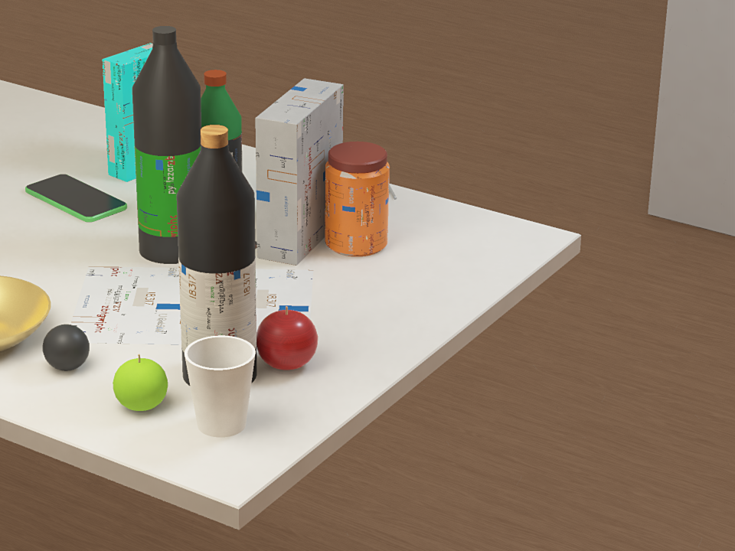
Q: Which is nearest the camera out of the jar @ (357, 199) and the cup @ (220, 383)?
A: the cup
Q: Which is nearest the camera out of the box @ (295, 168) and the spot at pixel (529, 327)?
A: the box @ (295, 168)
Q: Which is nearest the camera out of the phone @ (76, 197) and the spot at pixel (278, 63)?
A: the phone @ (76, 197)
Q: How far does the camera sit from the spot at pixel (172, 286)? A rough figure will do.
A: 8 feet
